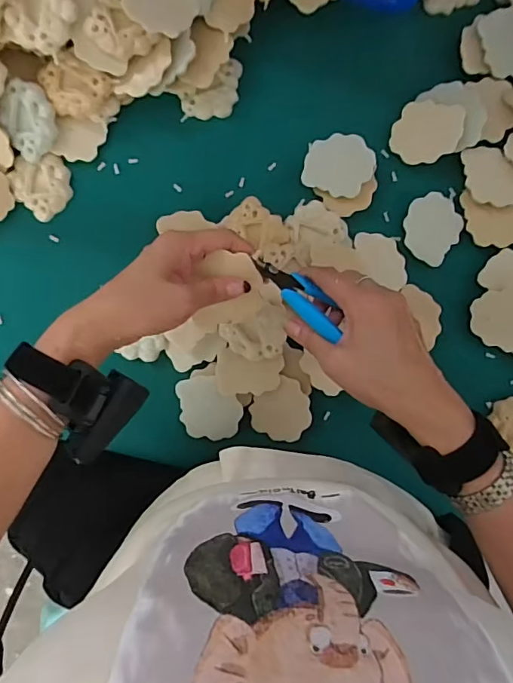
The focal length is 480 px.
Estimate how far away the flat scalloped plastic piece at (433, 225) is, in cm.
47.0
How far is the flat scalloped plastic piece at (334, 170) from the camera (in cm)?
45.5
